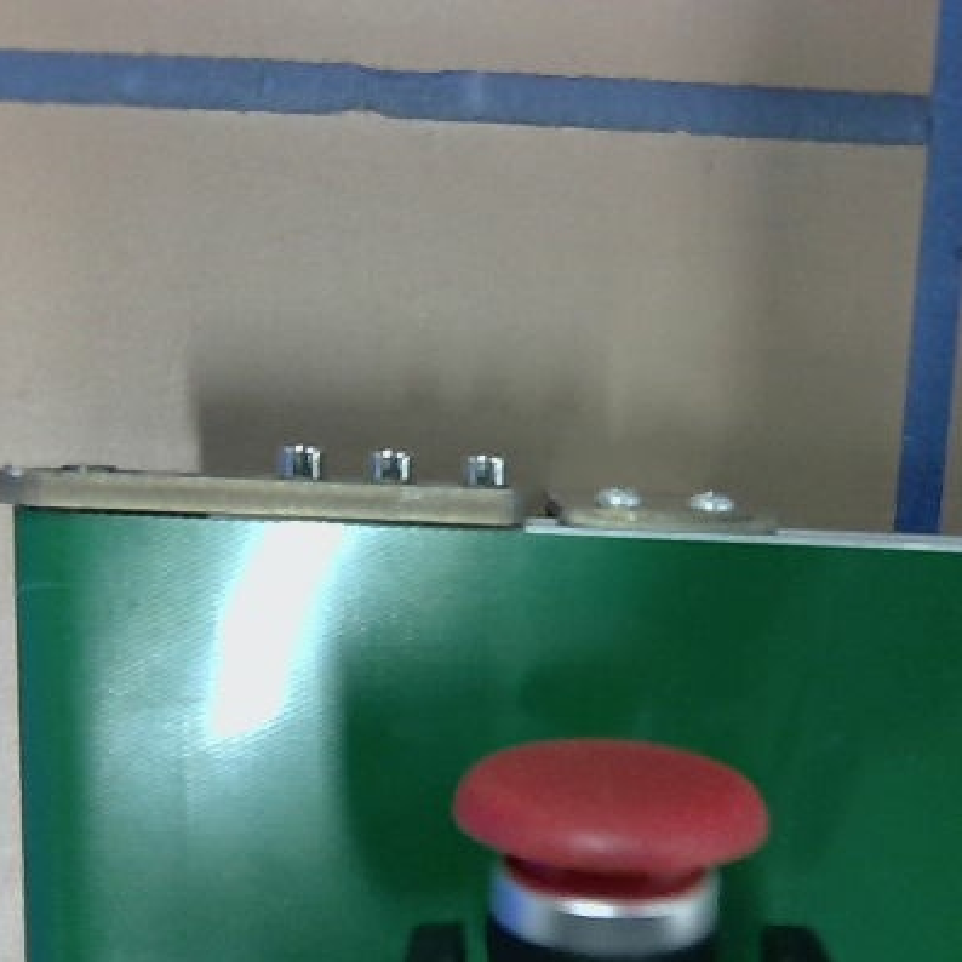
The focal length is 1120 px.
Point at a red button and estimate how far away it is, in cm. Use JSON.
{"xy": [609, 837], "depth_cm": 13.8}
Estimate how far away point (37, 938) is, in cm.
17.9
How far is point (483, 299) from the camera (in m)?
0.23
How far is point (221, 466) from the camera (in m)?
0.24
